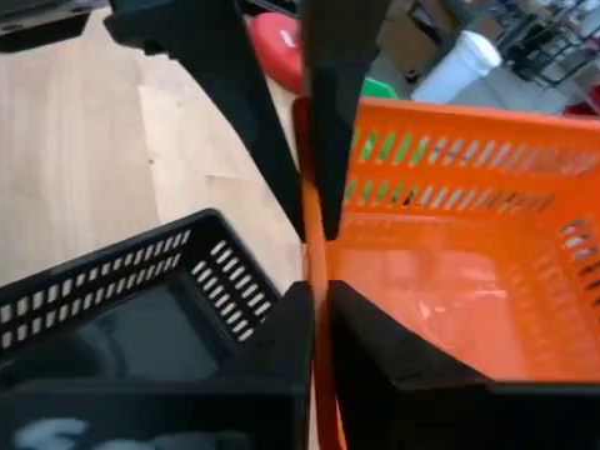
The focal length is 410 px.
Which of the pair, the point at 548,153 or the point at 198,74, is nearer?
the point at 198,74

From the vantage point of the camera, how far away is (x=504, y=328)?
0.173 metres

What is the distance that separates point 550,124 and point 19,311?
0.231 meters

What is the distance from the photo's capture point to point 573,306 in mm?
182

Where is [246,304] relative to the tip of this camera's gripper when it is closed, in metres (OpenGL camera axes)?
(-0.037, -0.030, -0.140)

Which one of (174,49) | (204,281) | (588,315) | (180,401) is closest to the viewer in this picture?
(180,401)

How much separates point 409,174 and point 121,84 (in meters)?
0.276

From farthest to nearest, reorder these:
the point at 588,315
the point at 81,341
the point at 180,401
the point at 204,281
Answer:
the point at 204,281
the point at 81,341
the point at 588,315
the point at 180,401

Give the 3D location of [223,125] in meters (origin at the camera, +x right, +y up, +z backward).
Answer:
(-0.073, 0.094, -0.381)

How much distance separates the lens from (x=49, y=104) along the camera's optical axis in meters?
0.283

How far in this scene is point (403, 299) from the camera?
6.53 inches

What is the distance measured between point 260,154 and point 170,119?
0.276 m

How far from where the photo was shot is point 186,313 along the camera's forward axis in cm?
25.5

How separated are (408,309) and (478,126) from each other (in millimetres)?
74

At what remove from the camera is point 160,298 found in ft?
0.822

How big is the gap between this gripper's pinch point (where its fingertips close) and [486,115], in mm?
94

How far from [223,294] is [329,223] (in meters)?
0.162

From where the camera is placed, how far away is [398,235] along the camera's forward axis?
0.594 ft

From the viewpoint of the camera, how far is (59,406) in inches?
1.34

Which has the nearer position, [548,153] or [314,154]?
[314,154]

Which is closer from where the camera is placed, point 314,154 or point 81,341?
point 314,154

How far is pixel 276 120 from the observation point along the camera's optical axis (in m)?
0.097

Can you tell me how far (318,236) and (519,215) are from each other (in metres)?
0.133

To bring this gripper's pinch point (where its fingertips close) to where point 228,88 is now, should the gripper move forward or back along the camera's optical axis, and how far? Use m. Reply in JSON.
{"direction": "back", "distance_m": 0.018}

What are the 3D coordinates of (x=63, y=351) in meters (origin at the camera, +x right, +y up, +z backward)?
(-0.124, -0.066, -0.203)

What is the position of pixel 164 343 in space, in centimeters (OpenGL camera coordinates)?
(-8.1, -7.0, -23.6)

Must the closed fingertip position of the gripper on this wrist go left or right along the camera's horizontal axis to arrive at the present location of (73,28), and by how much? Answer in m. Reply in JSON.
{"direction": "left", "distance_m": 0.079}
